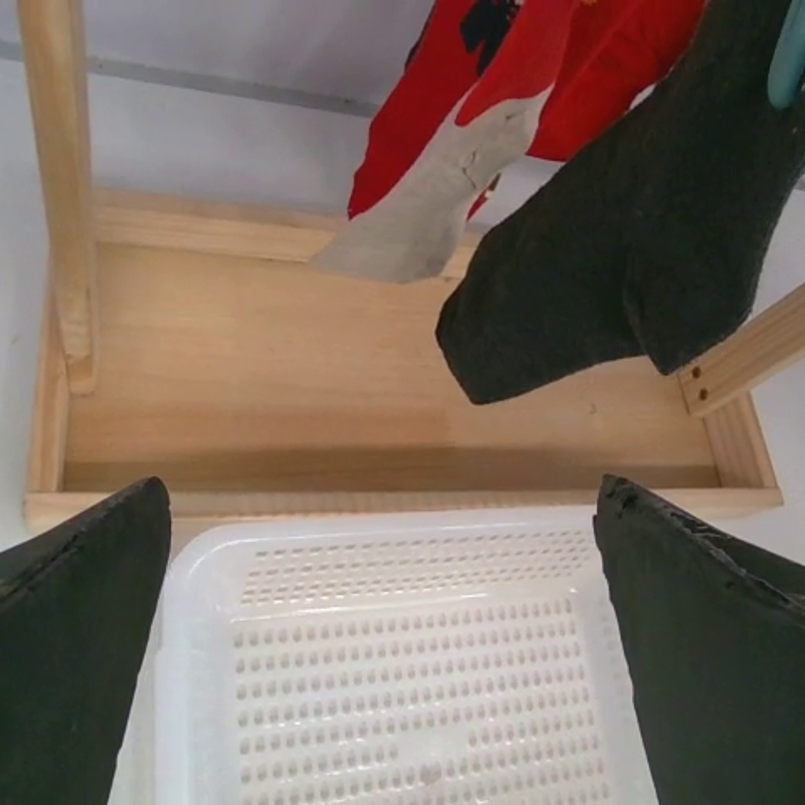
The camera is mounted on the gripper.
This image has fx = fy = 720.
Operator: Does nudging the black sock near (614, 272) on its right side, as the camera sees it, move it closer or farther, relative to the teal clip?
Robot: farther
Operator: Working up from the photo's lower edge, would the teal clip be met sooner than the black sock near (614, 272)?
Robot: no
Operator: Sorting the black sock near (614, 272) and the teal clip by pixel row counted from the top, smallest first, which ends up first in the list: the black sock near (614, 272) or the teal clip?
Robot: the teal clip
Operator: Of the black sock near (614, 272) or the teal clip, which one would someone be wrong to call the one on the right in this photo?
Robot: the black sock
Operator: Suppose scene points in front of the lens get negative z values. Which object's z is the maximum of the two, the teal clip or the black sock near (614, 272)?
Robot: the teal clip
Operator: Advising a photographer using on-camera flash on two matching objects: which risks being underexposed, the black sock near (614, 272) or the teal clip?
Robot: the black sock
